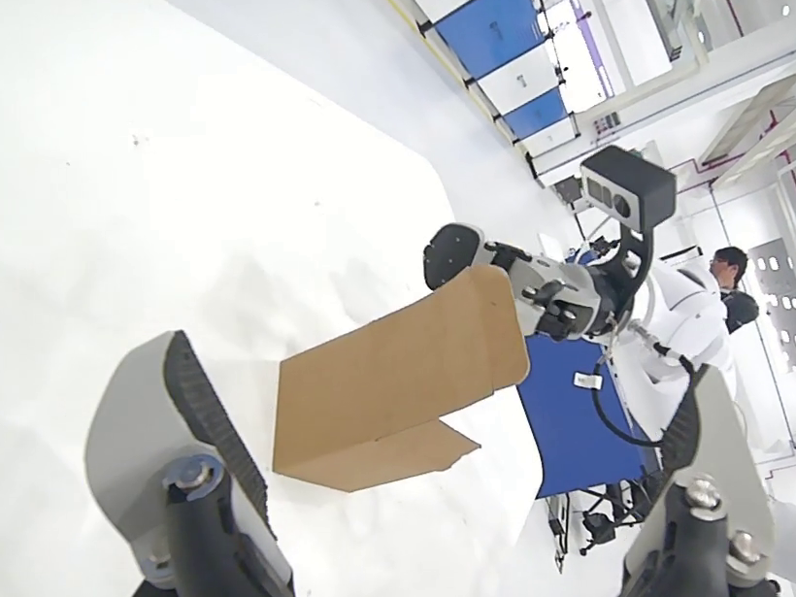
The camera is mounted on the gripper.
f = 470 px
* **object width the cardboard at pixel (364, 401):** 4.3 inches.
